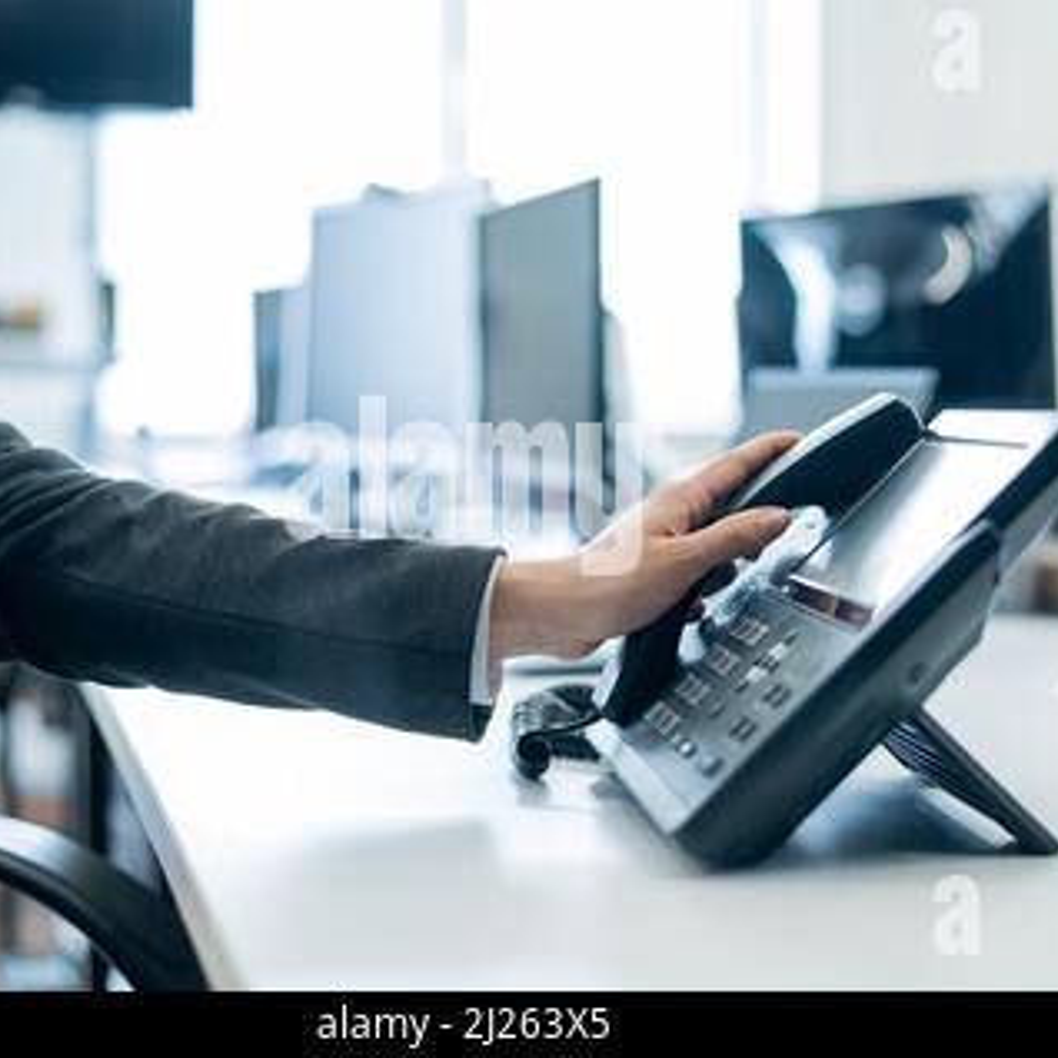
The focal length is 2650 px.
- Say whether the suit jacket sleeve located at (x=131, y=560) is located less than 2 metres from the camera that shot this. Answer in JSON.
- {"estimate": true}
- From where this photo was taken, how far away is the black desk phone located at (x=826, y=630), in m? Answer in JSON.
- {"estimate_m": 1.11}
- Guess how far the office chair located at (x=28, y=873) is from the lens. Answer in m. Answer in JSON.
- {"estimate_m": 1.33}
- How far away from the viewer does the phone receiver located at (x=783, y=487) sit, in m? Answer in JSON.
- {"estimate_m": 1.23}
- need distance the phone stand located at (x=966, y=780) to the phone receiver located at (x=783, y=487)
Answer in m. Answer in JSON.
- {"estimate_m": 0.16}
